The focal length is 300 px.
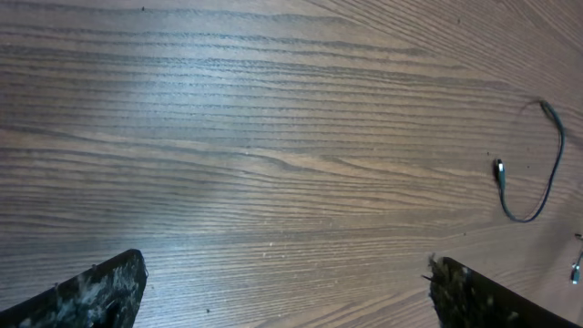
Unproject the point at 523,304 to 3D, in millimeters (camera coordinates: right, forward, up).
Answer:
(50, 64, -30)

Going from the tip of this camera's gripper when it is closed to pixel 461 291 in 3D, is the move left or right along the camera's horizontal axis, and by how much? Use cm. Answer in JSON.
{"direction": "right", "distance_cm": 4.7}

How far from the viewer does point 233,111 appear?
0.224 metres

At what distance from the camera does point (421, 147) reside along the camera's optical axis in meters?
0.330

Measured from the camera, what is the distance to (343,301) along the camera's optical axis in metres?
0.327

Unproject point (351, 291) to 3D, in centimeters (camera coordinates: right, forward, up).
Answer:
(6.6, 32.9, -14.1)

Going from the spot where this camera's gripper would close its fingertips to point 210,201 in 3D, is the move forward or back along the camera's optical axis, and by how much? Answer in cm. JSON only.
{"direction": "forward", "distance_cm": 13.6}

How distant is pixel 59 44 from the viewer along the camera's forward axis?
16.9 centimetres

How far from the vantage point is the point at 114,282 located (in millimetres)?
79

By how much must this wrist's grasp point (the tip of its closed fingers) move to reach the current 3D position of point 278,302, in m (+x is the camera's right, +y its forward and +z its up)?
(-0.013, 0.189, -0.100)

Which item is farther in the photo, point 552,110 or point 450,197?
point 552,110

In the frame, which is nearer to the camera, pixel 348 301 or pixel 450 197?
pixel 348 301

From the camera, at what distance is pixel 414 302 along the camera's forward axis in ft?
1.282

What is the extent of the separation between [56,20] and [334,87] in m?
0.196

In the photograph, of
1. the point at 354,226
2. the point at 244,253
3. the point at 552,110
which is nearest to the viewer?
the point at 244,253

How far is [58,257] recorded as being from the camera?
192 mm

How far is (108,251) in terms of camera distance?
20.5 centimetres

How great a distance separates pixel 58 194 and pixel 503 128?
0.488 meters

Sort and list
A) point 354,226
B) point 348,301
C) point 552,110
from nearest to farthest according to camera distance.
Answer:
point 354,226 → point 348,301 → point 552,110

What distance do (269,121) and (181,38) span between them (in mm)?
86

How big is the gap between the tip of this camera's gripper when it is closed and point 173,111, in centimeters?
15.4

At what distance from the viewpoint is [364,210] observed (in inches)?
12.24

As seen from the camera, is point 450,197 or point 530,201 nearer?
point 450,197

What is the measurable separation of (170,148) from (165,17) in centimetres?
8.6

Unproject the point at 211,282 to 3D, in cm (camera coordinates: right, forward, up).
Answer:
(-6.7, 24.7, -9.9)

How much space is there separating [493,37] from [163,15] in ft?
1.189

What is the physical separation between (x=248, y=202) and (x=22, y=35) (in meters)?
0.174
